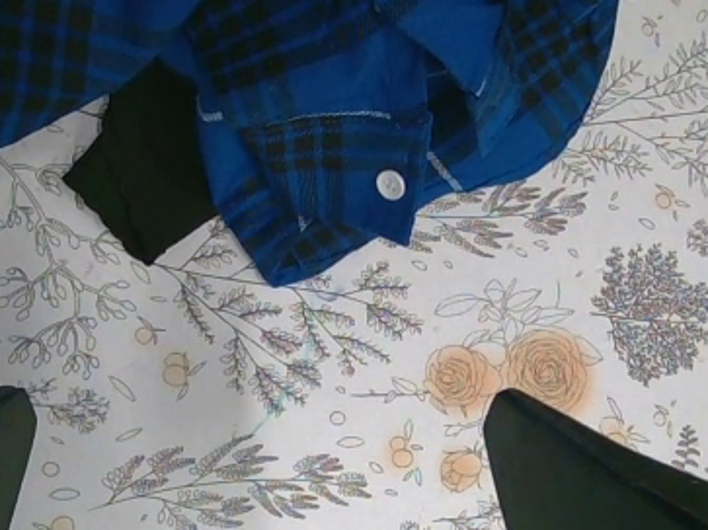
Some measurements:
Q: how far is the shirt at (381, 6) off the gripper centerline, left or right?
A: right by 3.5 cm
Q: If we only count the gripper's forward direction, how far is the shirt at (381, 6) from the fingertips?
A: roughly 12.7 cm
